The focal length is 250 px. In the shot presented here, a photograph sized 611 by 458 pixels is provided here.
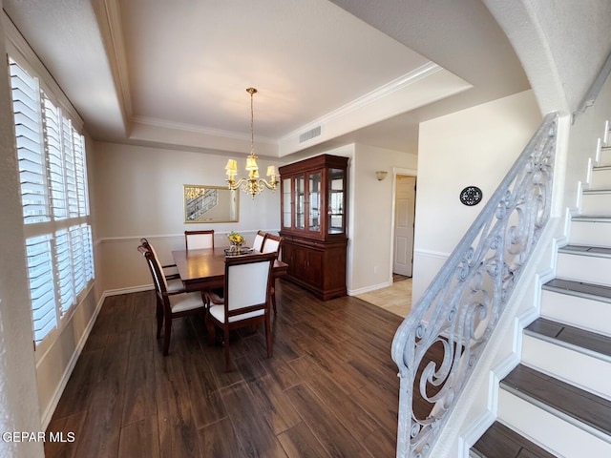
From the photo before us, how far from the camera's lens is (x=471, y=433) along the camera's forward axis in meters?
1.09

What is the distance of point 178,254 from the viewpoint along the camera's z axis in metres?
3.56

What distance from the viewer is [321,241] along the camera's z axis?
393 cm

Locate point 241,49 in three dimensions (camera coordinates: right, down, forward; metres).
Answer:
(-0.54, -1.51, 2.11)

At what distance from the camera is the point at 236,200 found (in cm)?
500

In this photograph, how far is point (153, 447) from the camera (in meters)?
1.51

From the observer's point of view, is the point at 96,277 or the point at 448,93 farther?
the point at 96,277

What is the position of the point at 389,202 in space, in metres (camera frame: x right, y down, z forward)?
(1.47, -0.46, 4.38)

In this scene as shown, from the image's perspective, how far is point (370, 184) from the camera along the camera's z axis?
411 centimetres

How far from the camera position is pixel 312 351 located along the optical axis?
2.52 meters

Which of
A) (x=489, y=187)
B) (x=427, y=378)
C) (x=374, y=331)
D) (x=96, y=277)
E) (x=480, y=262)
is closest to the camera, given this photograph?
(x=427, y=378)

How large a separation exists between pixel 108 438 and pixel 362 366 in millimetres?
1891

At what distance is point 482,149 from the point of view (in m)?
2.48

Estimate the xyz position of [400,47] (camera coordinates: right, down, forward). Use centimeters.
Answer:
(77, -148, 204)

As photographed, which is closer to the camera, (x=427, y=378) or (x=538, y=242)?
(x=427, y=378)

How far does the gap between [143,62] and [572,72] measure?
317 centimetres

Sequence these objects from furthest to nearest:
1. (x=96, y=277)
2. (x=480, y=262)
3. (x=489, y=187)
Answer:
1. (x=96, y=277)
2. (x=489, y=187)
3. (x=480, y=262)

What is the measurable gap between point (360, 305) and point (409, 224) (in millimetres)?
2403

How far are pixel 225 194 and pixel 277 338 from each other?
10.2 ft

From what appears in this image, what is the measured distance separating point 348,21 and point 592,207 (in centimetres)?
215

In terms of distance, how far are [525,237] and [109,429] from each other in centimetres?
282

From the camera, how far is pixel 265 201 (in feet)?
17.5

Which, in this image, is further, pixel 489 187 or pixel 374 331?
pixel 374 331
